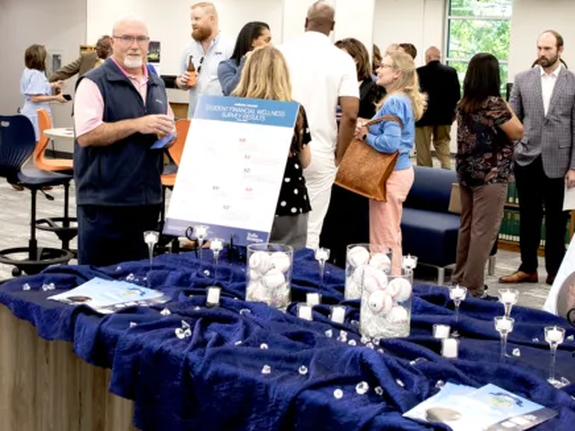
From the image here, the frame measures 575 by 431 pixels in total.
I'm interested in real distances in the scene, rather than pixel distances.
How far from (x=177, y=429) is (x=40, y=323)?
2.02 feet

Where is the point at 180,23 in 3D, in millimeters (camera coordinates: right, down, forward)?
(-1799, -3223, 17130)

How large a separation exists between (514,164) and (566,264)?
4613 millimetres

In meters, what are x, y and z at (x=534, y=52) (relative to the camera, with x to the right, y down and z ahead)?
(4.52, -3.01, 19.34)

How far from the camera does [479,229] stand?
22.2 ft

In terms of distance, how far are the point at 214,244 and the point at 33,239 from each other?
368 cm

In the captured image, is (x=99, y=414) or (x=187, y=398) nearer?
(x=187, y=398)

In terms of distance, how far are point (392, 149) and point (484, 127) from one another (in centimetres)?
106

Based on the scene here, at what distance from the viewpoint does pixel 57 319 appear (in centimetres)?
314

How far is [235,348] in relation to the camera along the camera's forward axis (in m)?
2.83

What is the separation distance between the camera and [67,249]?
7.01m

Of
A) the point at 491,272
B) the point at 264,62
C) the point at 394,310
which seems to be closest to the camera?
the point at 394,310

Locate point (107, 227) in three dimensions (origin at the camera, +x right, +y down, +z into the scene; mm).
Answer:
(-773, 51, 4401)

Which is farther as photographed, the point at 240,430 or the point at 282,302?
the point at 282,302

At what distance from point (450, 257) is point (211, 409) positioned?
4.72 m

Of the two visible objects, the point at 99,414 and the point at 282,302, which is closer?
the point at 282,302

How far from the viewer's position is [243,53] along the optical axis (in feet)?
20.0

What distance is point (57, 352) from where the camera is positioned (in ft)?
12.2

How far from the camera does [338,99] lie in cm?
590

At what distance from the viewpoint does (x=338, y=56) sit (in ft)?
19.3

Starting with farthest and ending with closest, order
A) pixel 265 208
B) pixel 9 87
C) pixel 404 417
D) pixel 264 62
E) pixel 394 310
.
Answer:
pixel 9 87 → pixel 264 62 → pixel 265 208 → pixel 394 310 → pixel 404 417

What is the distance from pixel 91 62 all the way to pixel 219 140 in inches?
239

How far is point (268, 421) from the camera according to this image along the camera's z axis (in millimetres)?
2596
